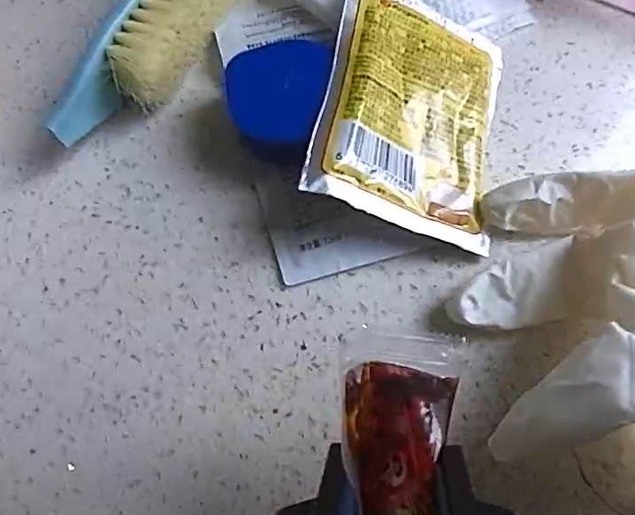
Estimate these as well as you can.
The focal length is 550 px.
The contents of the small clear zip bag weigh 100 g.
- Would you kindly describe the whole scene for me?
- A pale speckled surface holds a brush with a light blue back, a round blue object, and a yellow packet with a barcode resting on other printed packaging. A white glove lies on the right. At the bottom, a dark gripper holds a small clear zip bag with dark red contents.
- Estimate depth: the blue-backed scrubbing brush at (x=161, y=14). Reply in plain English.
- The z-distance from the camera to the blue-backed scrubbing brush at (x=161, y=14) is 179 mm.
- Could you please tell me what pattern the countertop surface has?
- Dark speckles on a pale background
- Estimate the extra distance from the camera to point (x=393, y=133) compared with point (x=546, y=408). Reply in plain English.
- From the camera, point (x=393, y=133) is more distant than point (x=546, y=408) by 59 mm.
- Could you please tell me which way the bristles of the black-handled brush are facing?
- The brush is light blue, not black; its bristles face right.
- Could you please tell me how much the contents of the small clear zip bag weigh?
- 100 g
- How far is the blue lid at (x=277, y=85) from me, looking through this camera? Reply in plain English.
- The camera is separated from the blue lid at (x=277, y=85) by 179 mm.
- If I'm looking through this camera, how far away is the yellow foil packet at (x=411, y=103)? Reply in plain English.
- In this image, the depth of the yellow foil packet at (x=411, y=103) is roughly 183 mm.
